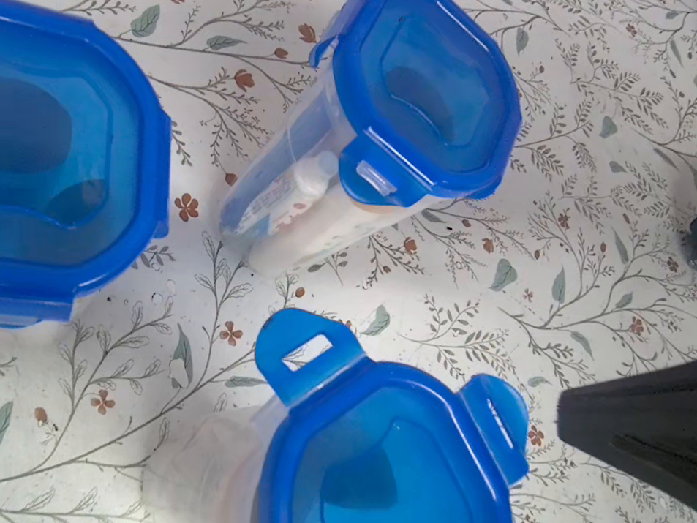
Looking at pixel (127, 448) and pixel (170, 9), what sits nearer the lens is pixel (127, 448).
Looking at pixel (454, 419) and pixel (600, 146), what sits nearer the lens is pixel (454, 419).
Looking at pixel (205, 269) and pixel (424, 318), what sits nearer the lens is pixel (205, 269).
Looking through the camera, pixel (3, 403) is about 203 mm away.
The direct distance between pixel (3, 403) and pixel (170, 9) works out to 260 mm.
